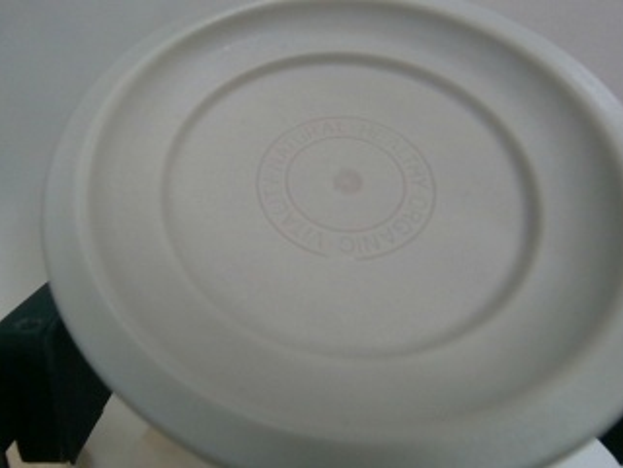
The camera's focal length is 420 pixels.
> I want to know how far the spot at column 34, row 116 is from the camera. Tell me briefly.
Looks like 97 mm.
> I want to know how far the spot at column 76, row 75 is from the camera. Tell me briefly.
Looks like 101 mm.
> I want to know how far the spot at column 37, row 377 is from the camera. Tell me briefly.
Looks like 67 mm.
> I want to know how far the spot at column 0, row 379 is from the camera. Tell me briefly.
Looks like 67 mm.
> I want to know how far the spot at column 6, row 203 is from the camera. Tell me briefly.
Looks like 101 mm.
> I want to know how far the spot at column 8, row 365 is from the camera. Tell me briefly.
Looks like 67 mm.
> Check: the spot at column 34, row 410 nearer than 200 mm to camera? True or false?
true
